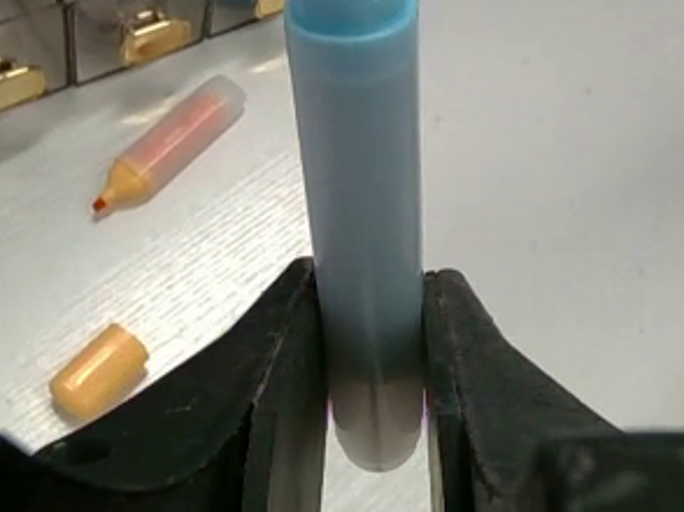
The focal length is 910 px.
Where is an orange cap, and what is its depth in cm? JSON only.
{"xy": [98, 371], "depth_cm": 39.0}
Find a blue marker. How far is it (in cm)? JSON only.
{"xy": [357, 124], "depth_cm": 9.9}
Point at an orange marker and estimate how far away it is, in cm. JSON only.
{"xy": [171, 143], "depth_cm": 46.2}
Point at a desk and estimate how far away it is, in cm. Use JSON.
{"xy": [664, 124], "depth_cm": 58.2}
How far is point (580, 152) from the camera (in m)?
0.55
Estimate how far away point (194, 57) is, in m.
0.51
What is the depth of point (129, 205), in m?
0.45
